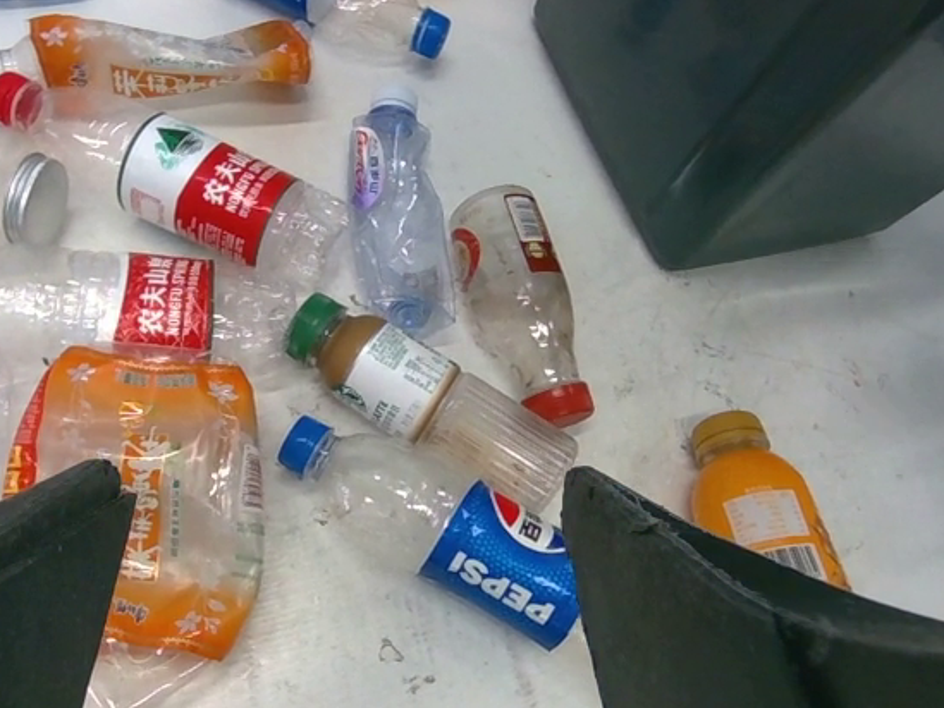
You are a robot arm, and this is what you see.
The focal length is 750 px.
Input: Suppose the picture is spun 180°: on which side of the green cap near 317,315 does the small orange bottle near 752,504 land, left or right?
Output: left
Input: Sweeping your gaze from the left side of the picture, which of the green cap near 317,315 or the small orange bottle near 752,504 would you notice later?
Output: the small orange bottle
